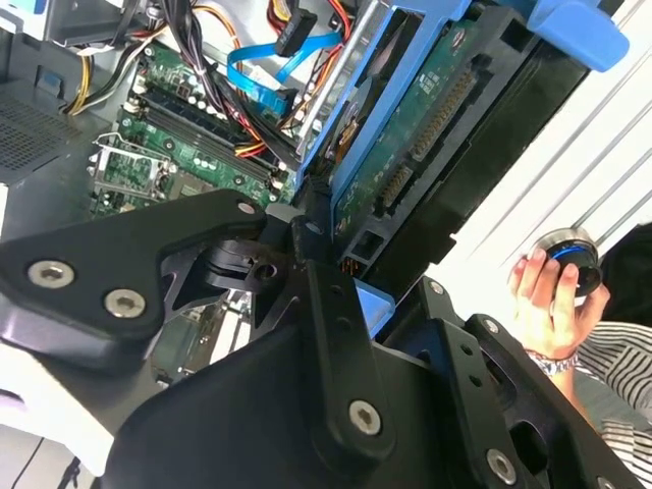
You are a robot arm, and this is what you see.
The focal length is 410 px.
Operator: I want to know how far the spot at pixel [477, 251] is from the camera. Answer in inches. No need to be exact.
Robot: 19 inches.
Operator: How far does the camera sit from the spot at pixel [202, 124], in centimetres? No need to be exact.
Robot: 37 centimetres.
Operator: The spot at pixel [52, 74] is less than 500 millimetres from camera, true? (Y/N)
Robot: Y.
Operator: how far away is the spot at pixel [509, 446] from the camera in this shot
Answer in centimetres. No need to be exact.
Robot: 7 centimetres.
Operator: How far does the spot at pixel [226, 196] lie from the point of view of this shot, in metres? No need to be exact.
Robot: 0.11 metres.
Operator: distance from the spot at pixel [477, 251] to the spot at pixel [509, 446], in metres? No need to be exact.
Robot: 0.43 metres.
